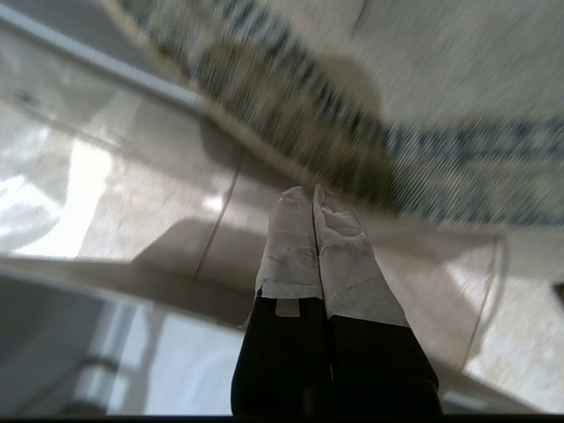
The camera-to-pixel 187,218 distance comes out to 46.4 centimetres.
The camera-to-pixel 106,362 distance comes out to 43.2 centimetres.
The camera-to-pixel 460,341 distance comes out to 46.5 centimetres.
